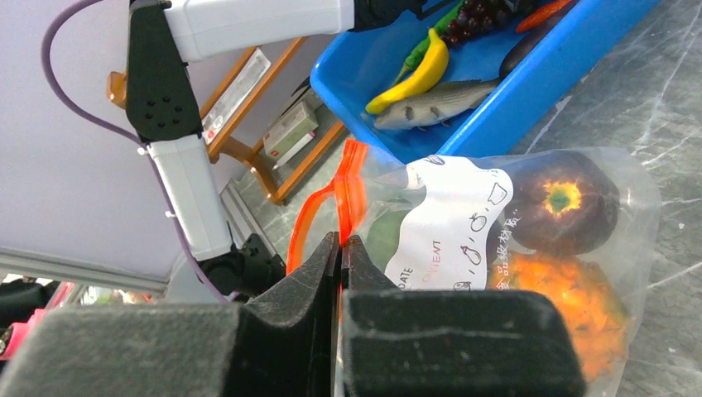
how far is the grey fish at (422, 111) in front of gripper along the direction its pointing The grey fish at (422, 111) is 12.9 in ahead.
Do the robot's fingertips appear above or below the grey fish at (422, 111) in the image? In the image, the robot's fingertips are below the grey fish at (422, 111).
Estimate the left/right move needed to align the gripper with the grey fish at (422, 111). I'd say 3.7 in right.
